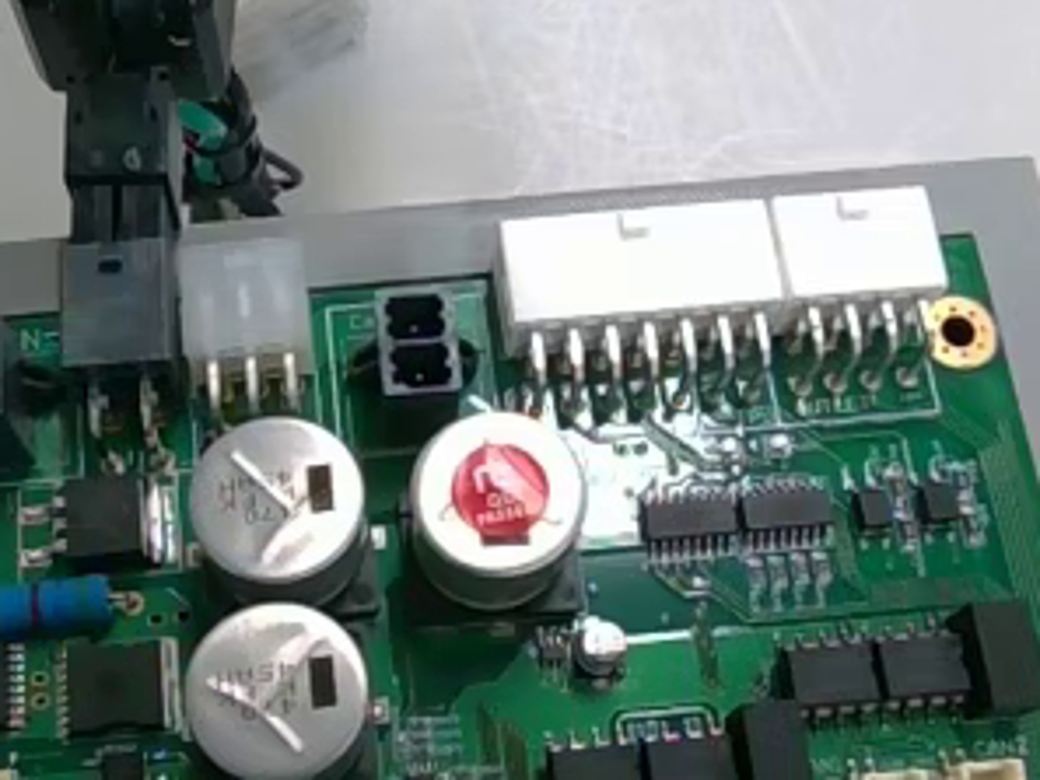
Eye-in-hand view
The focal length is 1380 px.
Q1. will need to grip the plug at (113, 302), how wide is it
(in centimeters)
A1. 1.2 cm.

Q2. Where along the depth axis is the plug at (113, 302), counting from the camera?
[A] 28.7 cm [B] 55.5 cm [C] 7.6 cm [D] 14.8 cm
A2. [D] 14.8 cm

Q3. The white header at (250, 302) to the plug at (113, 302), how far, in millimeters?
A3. 15 mm.

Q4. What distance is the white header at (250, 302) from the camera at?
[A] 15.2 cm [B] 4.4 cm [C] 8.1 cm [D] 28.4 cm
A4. [A] 15.2 cm

